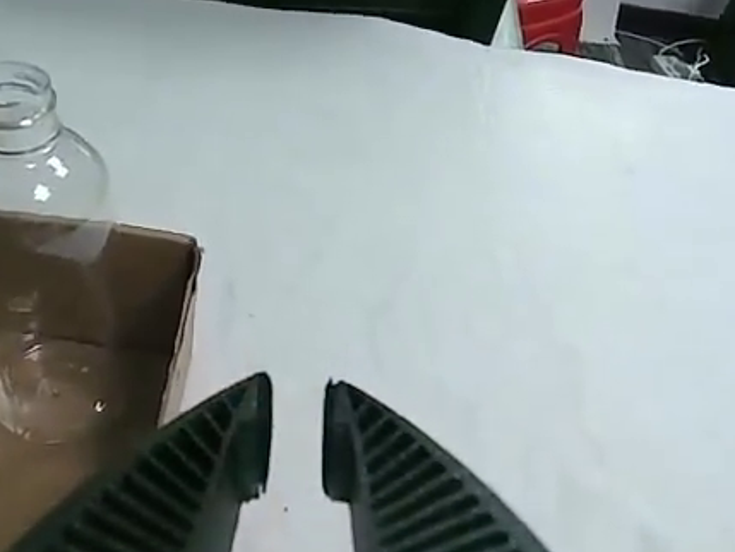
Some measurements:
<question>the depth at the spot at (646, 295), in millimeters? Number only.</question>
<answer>355</answer>
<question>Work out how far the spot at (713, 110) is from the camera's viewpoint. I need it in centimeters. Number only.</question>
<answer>50.8</answer>
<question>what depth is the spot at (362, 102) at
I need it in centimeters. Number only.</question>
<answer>44.3</answer>
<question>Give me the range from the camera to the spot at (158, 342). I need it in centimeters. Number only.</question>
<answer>26.3</answer>
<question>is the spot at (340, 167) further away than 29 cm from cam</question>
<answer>Yes.</answer>
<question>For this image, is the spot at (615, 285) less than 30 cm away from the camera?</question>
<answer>No.</answer>
